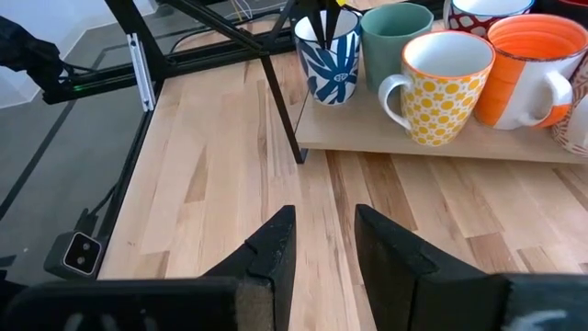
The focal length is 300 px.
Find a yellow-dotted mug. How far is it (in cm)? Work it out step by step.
Pixel: (447, 56)
Edge pixels: (403, 60), (473, 105)
Size in the image = sqrt((473 - 403)^2 + (105 - 60)^2) = 83 px
Physical size ≈ 8.6 cm
Distance from the camera = focal length * physical size / size in the image = 300 * 8.6 / 83 = 31.1 cm
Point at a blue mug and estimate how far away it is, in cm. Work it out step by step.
Pixel: (329, 64)
Edge pixels: (300, 59), (358, 56)
Size in the image = sqrt((358 - 300)^2 + (59 - 56)^2) = 58 px
Physical size ≈ 7.6 cm
Distance from the camera = focal length * physical size / size in the image = 300 * 7.6 / 58 = 39.3 cm
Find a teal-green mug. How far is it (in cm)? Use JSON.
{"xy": [395, 22], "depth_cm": 40.6}
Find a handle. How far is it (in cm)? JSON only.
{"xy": [395, 81], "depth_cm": 30.1}
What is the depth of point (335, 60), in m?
0.369
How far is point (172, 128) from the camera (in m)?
0.546
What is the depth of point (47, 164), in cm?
192.4
